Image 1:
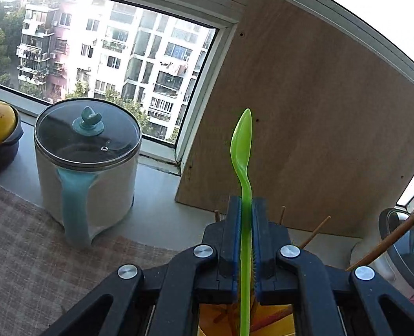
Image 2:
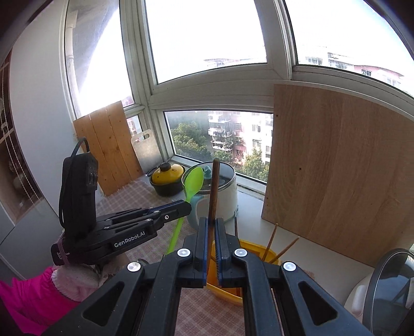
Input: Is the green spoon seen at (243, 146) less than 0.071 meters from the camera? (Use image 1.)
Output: no
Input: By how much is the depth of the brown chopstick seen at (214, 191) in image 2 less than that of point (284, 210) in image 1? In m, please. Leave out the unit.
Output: 0.349
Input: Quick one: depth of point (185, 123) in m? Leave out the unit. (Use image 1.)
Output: 0.520
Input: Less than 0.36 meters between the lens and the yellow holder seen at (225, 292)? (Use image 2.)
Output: yes
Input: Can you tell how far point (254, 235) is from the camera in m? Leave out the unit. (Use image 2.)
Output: 0.452
